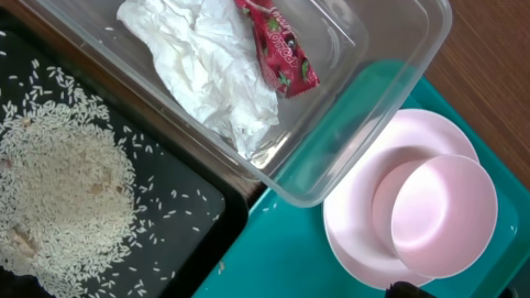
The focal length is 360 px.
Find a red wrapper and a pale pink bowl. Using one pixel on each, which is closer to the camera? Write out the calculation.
Red wrapper: at (291, 78), depth ≈ 28.8 cm
Pale pink bowl: at (445, 207), depth ≈ 38.7 cm
Comparison: 28.8 < 38.7
Closer: red wrapper
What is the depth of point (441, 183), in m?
0.381
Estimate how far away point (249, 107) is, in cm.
30.4
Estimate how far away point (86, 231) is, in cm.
31.8
